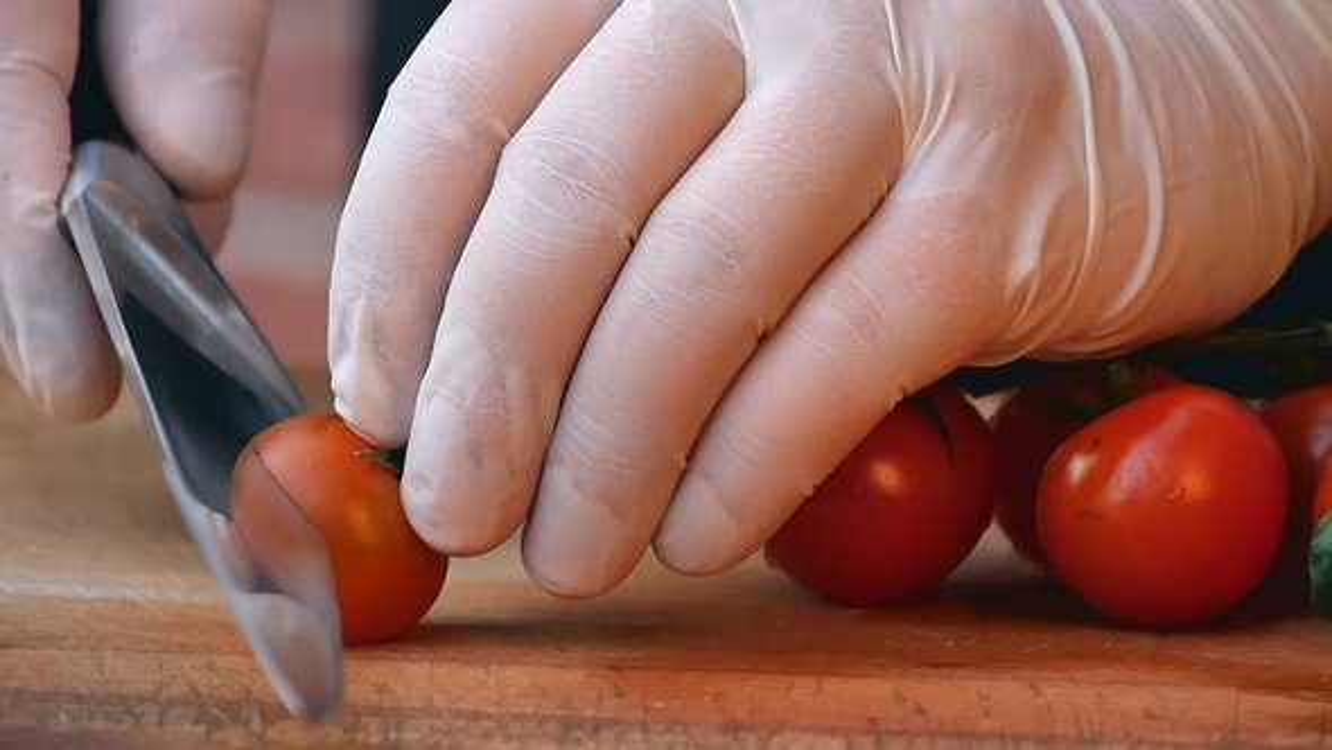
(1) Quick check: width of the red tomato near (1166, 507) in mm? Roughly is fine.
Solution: 34
